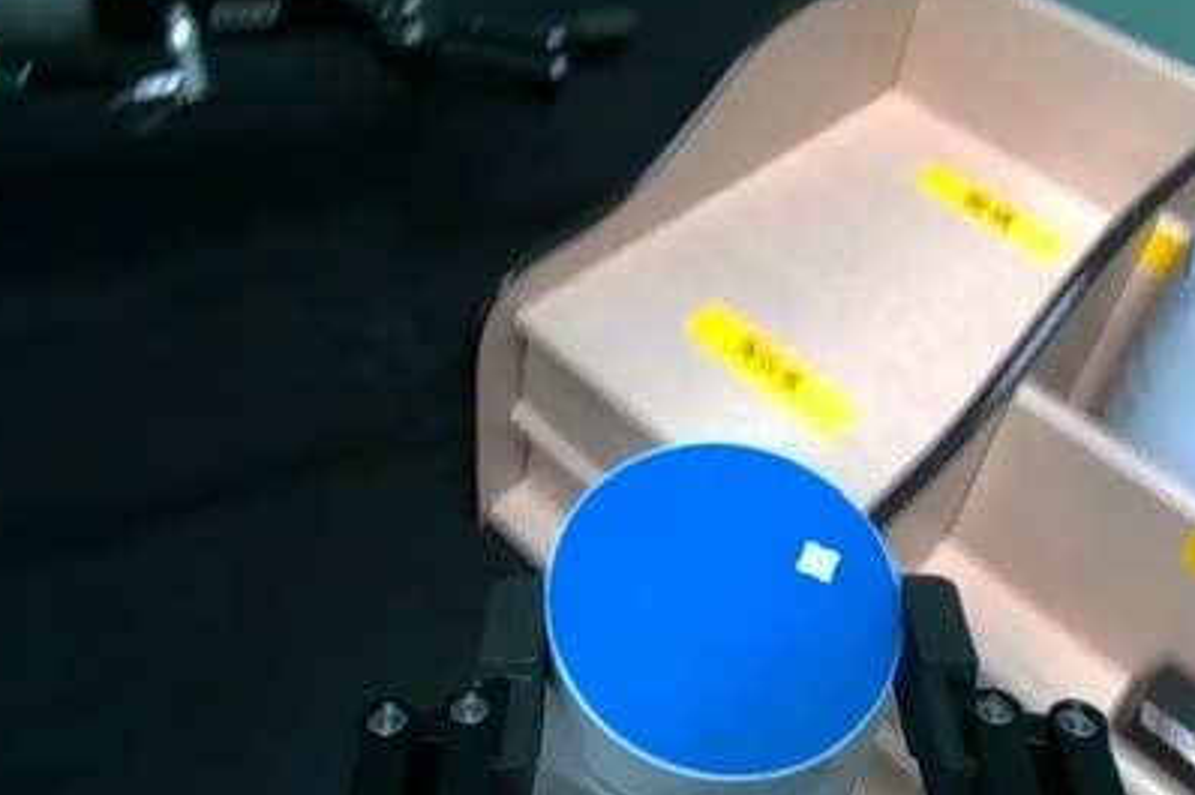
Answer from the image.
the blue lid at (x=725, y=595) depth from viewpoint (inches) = 6.0
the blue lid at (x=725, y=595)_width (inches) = 1.8
